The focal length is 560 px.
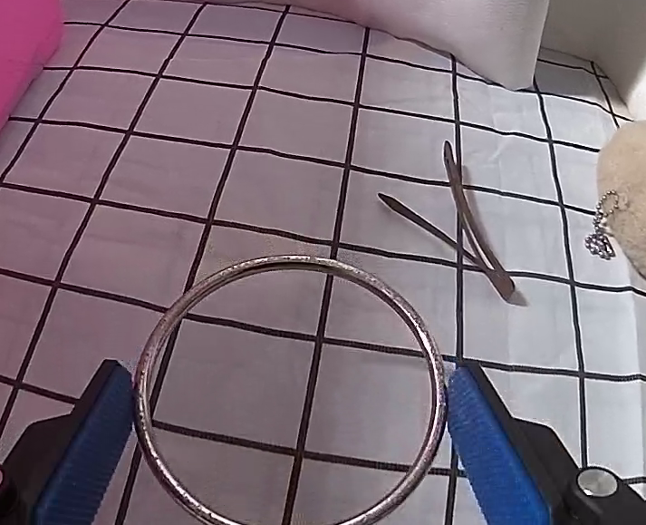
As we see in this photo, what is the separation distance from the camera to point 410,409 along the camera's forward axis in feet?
0.561

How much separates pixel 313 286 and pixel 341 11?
0.568 feet

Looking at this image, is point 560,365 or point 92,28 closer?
point 560,365

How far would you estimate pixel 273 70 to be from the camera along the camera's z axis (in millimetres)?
255

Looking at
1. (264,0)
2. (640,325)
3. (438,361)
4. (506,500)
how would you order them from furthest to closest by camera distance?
(264,0) → (640,325) → (438,361) → (506,500)

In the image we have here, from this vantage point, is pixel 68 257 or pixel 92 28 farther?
pixel 92 28

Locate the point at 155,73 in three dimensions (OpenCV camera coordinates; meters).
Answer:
(-0.080, -0.090, 0.247)

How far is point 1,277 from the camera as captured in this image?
0.592 ft

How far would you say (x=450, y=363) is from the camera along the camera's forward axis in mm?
181

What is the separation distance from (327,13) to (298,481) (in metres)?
0.243

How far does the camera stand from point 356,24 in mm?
285

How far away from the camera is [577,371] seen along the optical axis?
0.598 feet

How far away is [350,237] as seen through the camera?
206 mm

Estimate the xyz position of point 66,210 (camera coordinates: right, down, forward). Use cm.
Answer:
(-9.9, -1.9, 19.9)

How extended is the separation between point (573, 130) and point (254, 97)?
158 millimetres

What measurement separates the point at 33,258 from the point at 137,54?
124 millimetres

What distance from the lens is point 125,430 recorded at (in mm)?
106

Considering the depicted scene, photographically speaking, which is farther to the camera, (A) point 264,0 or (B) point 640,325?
(A) point 264,0

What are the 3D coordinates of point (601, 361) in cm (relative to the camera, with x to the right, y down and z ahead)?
(10.3, 3.7, 18.5)

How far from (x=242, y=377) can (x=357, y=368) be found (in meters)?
0.037

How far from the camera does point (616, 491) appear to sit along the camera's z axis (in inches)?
2.80

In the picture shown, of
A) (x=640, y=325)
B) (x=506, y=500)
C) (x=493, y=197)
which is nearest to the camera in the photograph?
(x=506, y=500)

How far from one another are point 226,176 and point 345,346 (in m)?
0.084
